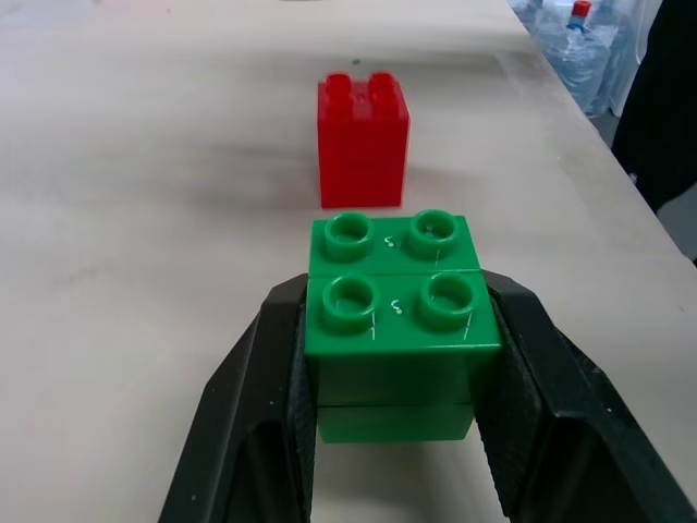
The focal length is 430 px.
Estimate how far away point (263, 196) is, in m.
0.170
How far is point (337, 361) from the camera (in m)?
0.071
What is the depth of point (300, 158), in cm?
18.9
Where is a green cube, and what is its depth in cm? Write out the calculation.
Position in the image: (396, 317)
Edge pixels: (304, 329), (496, 324)
Size in the image = √((496 - 304)² + (329 - 324)²) = 192 px
Physical size ≈ 3.3 cm
Depth = focal length × physical size / size in the image = 430 × 3.3 / 192 = 7.4 cm
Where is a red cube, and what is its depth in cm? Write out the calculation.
Position in the image: (364, 138)
Edge pixels: (363, 80), (363, 207)
Size in the image = 207 - 80 = 127 px
Physical size ≈ 4.7 cm
Depth = focal length × physical size / size in the image = 430 × 4.7 / 127 = 15.9 cm
